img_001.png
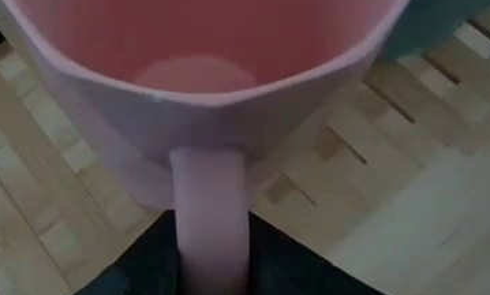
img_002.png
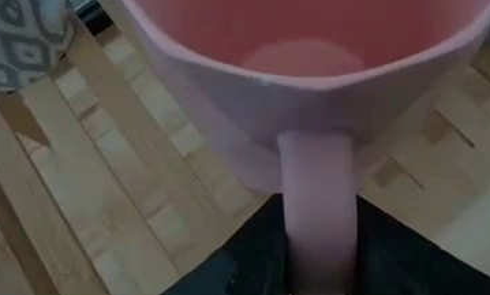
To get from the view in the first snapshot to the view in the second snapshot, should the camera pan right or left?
left
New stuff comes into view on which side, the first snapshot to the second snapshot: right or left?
left
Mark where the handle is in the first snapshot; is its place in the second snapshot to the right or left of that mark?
right
